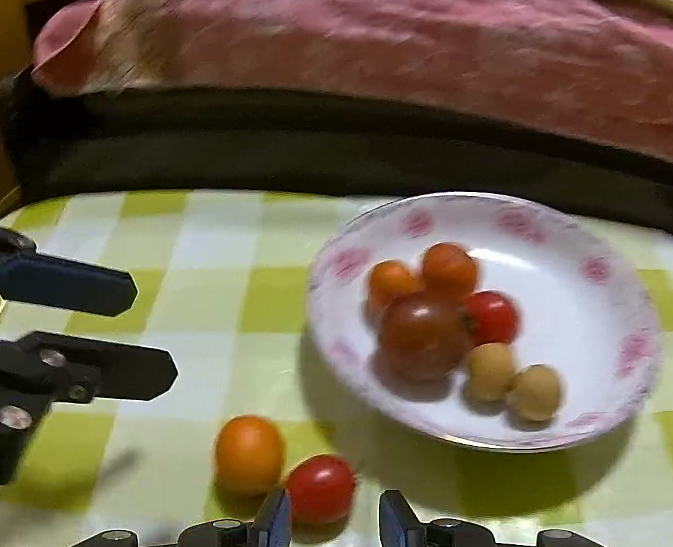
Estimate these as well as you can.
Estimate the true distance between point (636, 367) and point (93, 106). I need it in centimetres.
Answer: 43.7 cm
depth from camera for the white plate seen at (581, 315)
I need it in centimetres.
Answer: 25.8 cm
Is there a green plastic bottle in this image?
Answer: no
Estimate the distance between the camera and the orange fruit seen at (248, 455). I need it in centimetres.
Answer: 18.9 cm
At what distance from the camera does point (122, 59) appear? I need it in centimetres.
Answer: 34.6 cm
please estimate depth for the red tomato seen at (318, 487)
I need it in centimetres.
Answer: 17.9 cm
